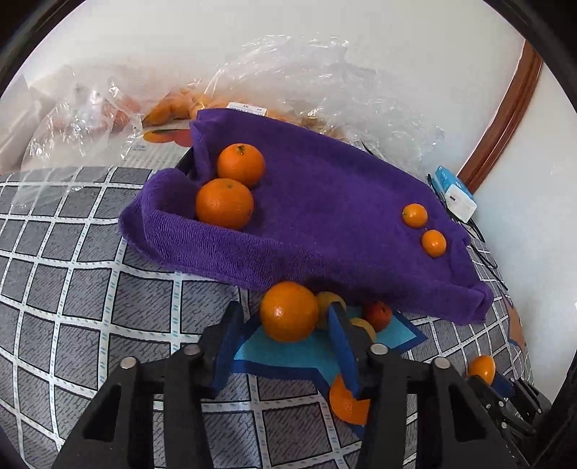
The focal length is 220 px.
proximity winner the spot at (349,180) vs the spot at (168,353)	the spot at (168,353)
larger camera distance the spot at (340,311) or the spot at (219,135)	the spot at (219,135)
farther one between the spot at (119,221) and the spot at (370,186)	the spot at (370,186)
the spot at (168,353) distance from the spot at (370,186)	291 mm
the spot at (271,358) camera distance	115 mm
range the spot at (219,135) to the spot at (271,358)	205 mm
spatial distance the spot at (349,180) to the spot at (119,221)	254 mm
